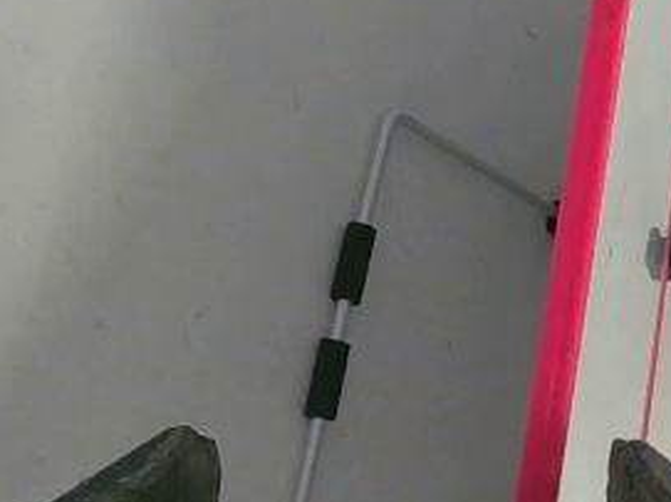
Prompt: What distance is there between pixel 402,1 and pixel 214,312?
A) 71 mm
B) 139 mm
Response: B)

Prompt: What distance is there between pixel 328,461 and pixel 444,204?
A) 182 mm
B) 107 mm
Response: B)

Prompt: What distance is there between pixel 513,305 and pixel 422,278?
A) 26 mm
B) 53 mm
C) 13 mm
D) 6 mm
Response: B)

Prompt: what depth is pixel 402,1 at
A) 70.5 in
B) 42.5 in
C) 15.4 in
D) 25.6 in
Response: C)

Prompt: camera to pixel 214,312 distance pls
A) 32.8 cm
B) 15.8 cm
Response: A)

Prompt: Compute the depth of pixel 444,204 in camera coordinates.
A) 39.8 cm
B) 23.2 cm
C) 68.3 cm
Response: A)

